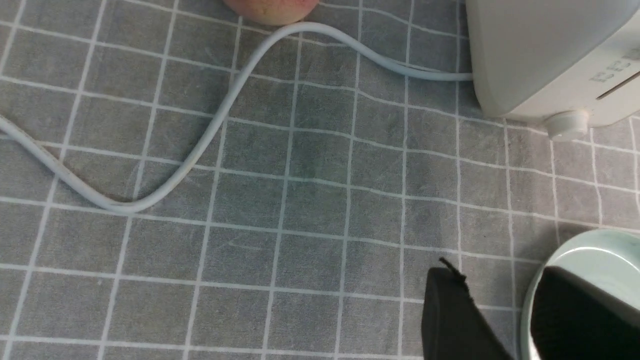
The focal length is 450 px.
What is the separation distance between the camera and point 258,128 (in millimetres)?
325

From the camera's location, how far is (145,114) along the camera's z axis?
0.989ft

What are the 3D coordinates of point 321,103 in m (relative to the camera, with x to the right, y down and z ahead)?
(-0.001, -0.064, 0.347)

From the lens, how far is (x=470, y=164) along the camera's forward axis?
38.2cm

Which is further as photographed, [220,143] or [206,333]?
[220,143]

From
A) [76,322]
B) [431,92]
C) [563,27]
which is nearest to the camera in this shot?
[76,322]

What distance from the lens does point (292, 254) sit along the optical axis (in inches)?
12.15

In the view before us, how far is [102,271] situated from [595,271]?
388mm

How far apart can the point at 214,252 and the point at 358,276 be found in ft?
0.33

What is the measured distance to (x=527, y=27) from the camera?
332 mm

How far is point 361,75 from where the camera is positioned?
1.202 ft

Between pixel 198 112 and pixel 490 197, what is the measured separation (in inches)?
9.61

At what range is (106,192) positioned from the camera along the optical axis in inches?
11.05

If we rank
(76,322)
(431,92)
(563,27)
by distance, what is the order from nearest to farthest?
(76,322) < (563,27) < (431,92)

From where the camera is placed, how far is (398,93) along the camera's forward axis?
37.5cm

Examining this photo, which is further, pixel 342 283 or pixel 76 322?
pixel 342 283

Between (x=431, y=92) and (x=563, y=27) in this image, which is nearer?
(x=563, y=27)

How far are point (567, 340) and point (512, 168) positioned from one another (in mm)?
321

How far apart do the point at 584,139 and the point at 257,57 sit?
0.32 metres

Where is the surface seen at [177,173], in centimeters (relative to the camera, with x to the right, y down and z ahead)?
(-9.5, -0.8, 29.4)

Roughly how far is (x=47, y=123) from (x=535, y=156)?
38.5 cm

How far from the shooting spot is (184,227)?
29.0 centimetres

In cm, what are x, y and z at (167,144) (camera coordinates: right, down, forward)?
(-10.4, -2.7, 30.1)
